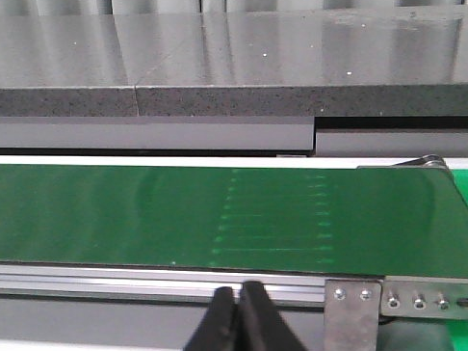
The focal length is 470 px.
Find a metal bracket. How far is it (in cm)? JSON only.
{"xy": [351, 300], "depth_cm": 28.4}
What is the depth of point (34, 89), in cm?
56.8
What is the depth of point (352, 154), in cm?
56.4
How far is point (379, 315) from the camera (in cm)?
28.8
